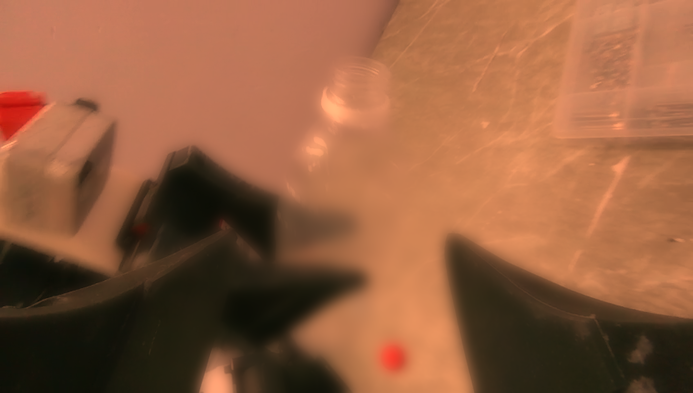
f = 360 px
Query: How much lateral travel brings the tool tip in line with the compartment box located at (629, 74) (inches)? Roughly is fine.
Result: 12 inches to the right to line up with the compartment box located at (629, 74).
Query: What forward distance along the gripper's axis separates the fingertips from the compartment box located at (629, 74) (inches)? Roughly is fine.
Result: Close to 10 inches.
